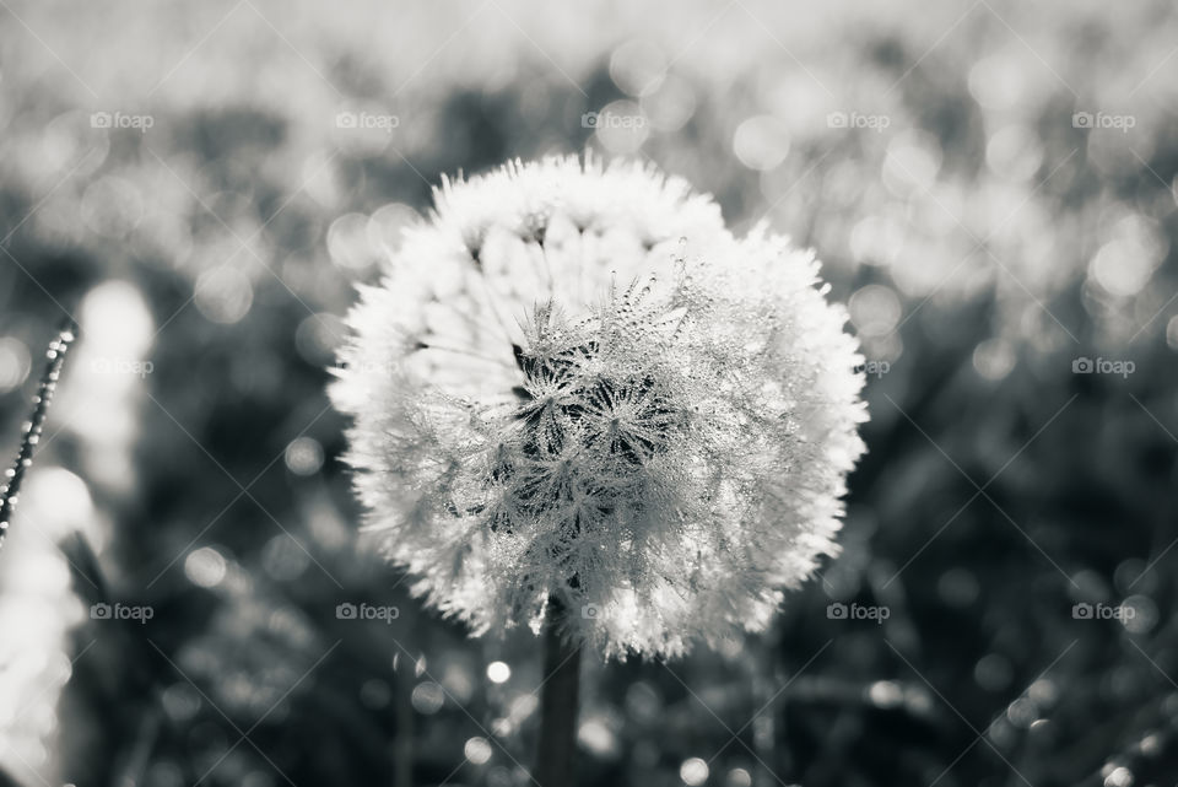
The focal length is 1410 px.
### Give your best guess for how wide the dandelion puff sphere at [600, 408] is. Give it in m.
Around 0.043 meters across.

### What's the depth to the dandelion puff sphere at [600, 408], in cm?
Maybe 11.2 centimeters.

